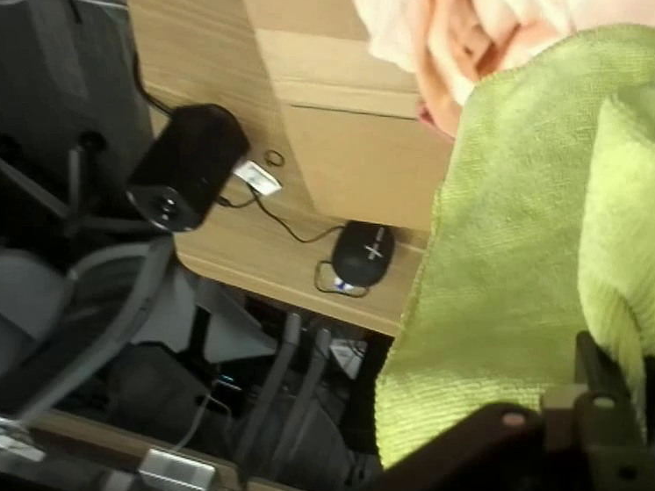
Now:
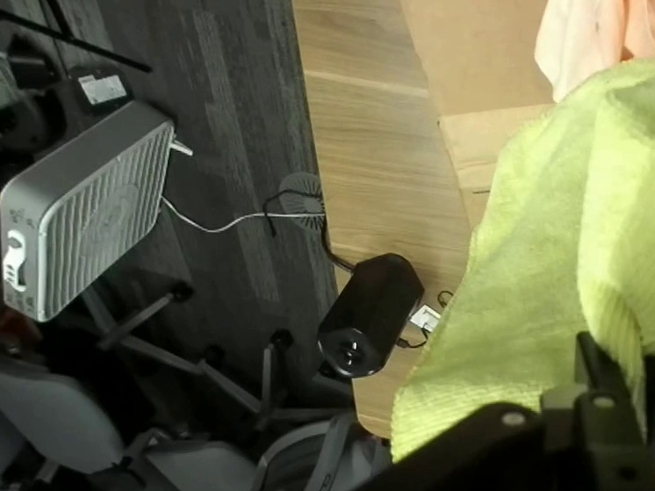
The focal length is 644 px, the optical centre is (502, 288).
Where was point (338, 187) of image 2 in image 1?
[151, 23]
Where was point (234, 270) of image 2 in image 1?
[28, 54]
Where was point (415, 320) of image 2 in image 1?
[240, 173]
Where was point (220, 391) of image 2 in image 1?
[17, 188]
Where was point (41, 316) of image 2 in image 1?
out of view
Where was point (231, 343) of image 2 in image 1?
[28, 137]
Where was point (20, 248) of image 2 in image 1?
out of view
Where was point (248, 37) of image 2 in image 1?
out of view
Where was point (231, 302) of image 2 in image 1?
[25, 91]
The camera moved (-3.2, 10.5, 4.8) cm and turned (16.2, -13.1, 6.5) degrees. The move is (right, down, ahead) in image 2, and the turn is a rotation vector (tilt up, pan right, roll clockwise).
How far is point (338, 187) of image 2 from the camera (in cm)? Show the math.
Match in image 1: (151, 23)
Lens distortion: small
Without the rotation = (151, 23) rotated by (-16.2, 13.1, -6.5) degrees = (325, 259)
Shift in y = 259 − 187 = 72 px
Pixels from centre = 259 − 288 = -29 px
Depth = (focal length × move down − pixels from centre × move ahead) ÷ shift = (644 × 10.5 − (-29) × 4.8) ÷ 72 = (6762 − (-139.2)) ÷ 72 = 6901.2 ÷ 72 = 95.8 cm
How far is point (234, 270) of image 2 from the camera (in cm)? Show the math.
Match in image 1: (28, 54)
Lens distortion: small
Without the rotation = (28, 54) rotated by (-16.2, 13.1, -6.5) degrees = (231, 300)
Shift in y = 300 − 270 = 30 px
Pixels from centre = 300 − 288 = 12 px
Depth = (focal length × move down − pixels from centre × move ahead) ÷ shift = (644 × 10.5 − 12 × 4.8) ÷ 30 = (6762 − 57.6) ÷ 30 = 6704.4 ÷ 30 = 223.5 cm
